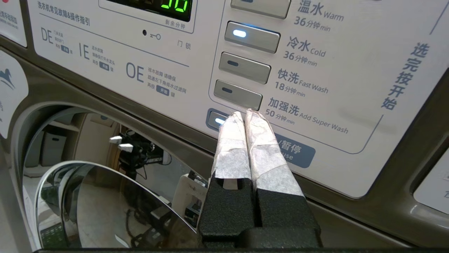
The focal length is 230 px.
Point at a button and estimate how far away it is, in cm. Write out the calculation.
Position in the image: (259, 39)
Endpoints: (225, 30), (278, 43)
Apparent size = √((278 − 225)² + (43 − 30)²) = 55 px
True size ≈ 2.9 cm
Depth = focal length × true size / apparent size = 230 × 2.9 / 55 = 12.1 cm
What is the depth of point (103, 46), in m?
0.165
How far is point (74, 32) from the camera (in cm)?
17.4
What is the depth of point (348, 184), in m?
0.121
